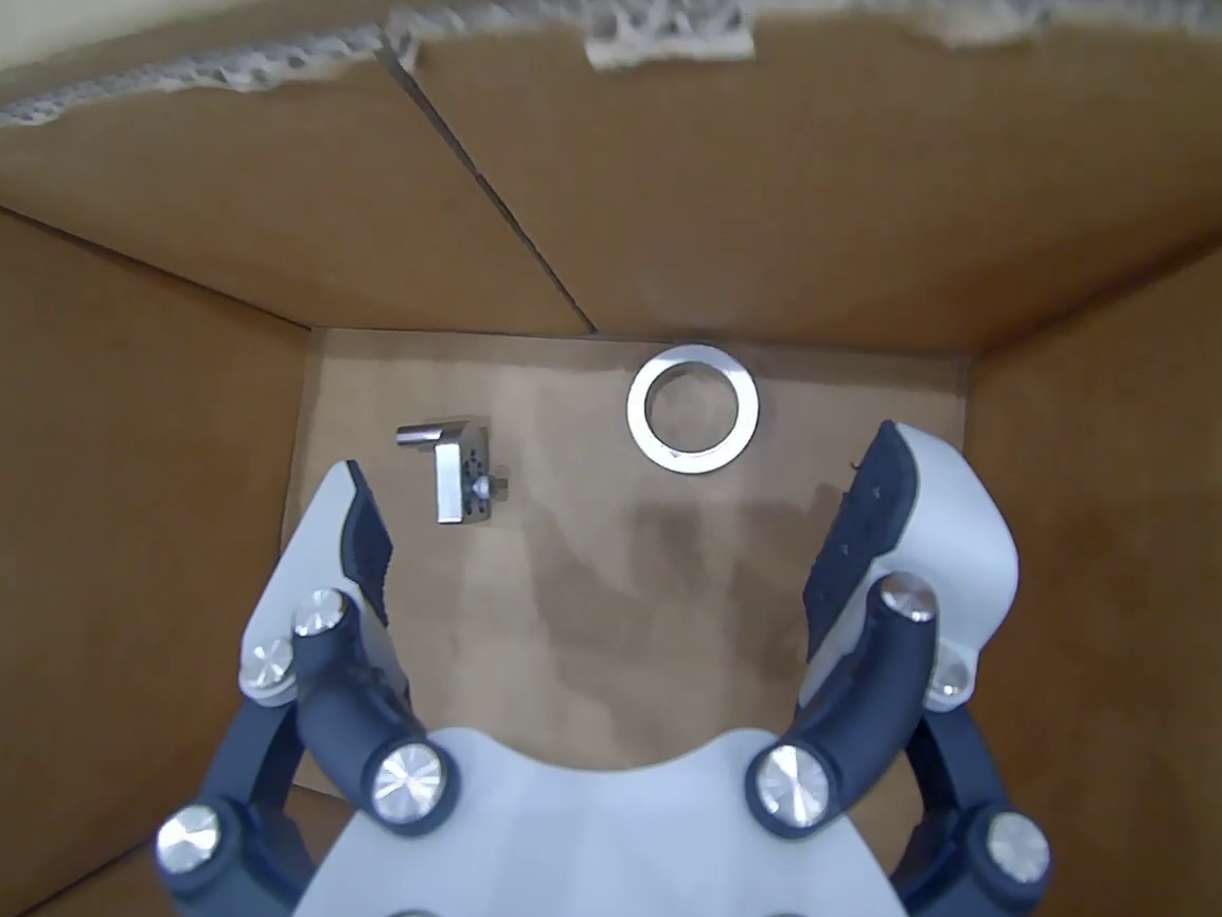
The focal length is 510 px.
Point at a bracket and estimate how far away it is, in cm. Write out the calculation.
Position in the image: (452, 474)
Edge pixels: (438, 421), (470, 521)
Span in the image = √((470 - 438)² + (521 - 421)²) = 105 px
Real span ≈ 4.3 cm
Depth = focal length · real span / span in the image = 510 · 4.3 / 105 = 20.9 cm
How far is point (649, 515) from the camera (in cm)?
20.8
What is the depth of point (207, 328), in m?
0.195
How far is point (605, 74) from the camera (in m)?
0.074
